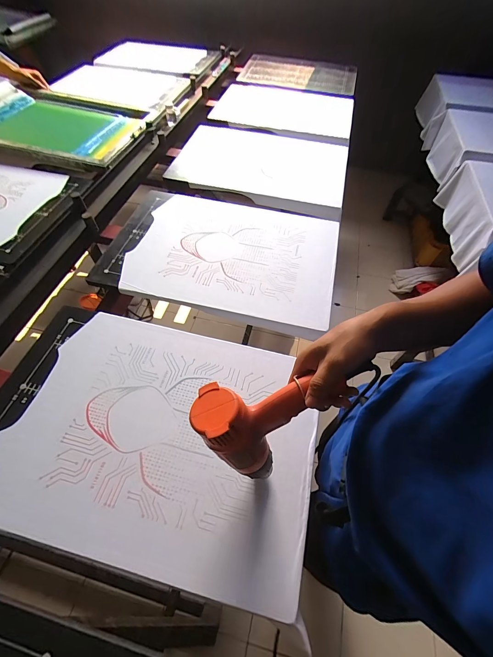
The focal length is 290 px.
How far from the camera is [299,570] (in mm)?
413

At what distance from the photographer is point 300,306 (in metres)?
0.695

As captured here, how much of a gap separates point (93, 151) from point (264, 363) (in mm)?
1162

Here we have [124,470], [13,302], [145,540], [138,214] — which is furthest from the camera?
[138,214]

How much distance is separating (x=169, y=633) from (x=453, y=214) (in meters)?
1.616

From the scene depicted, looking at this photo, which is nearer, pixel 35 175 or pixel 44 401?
pixel 44 401

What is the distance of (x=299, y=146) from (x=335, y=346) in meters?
1.297

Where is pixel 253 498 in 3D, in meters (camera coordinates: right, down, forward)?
(0.012, 0.274, 0.466)

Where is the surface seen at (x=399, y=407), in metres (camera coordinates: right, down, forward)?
(0.169, 0.087, 0.319)

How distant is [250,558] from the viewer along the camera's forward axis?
0.421 meters

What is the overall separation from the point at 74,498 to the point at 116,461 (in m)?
0.076

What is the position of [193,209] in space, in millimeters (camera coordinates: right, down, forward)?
(-163, -367, 891)

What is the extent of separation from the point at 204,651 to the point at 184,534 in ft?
1.933

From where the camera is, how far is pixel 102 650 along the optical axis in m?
0.366

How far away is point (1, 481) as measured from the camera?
0.465 metres

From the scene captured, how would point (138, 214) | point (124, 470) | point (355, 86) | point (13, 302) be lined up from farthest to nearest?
point (355, 86)
point (138, 214)
point (13, 302)
point (124, 470)

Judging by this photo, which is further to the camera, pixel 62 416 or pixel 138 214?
pixel 138 214

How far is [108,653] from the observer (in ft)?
1.195

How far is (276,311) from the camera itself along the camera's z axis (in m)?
0.678

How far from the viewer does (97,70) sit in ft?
5.858

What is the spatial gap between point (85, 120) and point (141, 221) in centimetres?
96.0

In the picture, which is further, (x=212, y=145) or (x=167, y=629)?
(x=212, y=145)

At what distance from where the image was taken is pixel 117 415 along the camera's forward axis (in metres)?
0.530
